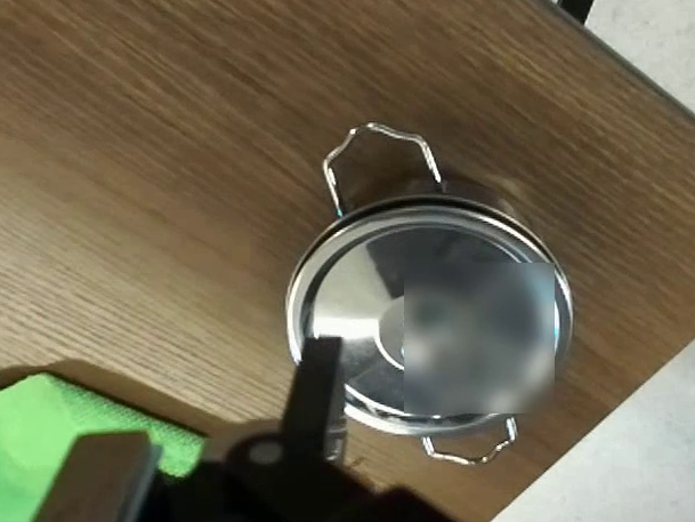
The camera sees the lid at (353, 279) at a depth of 28.6 cm.
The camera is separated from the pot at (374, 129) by 28.8 cm.
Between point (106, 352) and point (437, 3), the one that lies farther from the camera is point (106, 352).
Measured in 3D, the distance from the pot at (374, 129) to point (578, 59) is 7.1 cm.
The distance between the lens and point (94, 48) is 29.0 cm.
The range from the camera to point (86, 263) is 33.3 cm.
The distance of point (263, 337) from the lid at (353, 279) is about 6.7 cm.
